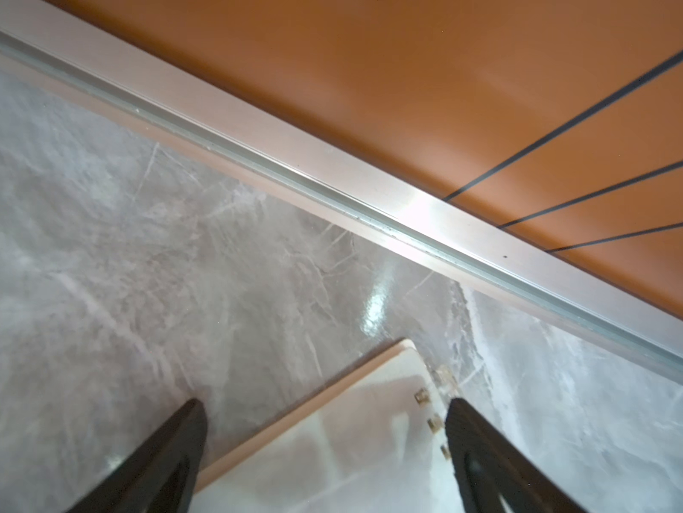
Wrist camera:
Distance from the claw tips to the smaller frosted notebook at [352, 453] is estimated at 2 centimeters.
